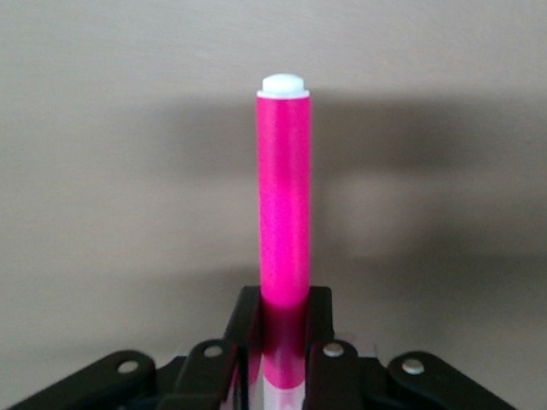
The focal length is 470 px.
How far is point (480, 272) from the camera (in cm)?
18.9
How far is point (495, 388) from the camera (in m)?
0.20
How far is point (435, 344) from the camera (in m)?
0.20
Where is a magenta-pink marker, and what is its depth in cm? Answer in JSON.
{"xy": [281, 100], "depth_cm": 12.4}
